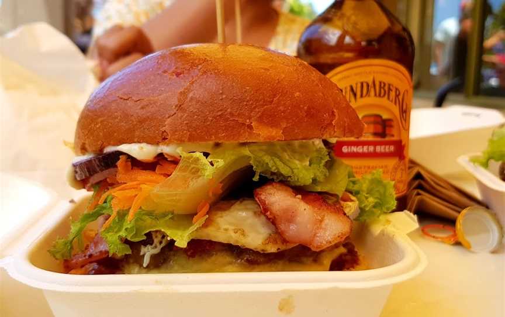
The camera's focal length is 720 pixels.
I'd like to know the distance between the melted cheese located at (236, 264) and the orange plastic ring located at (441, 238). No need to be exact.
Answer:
15 cm.
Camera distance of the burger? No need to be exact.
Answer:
27 cm.
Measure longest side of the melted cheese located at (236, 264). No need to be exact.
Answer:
9 cm.
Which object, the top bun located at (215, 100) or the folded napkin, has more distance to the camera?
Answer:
The folded napkin.
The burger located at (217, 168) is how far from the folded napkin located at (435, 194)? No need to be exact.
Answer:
20 cm.
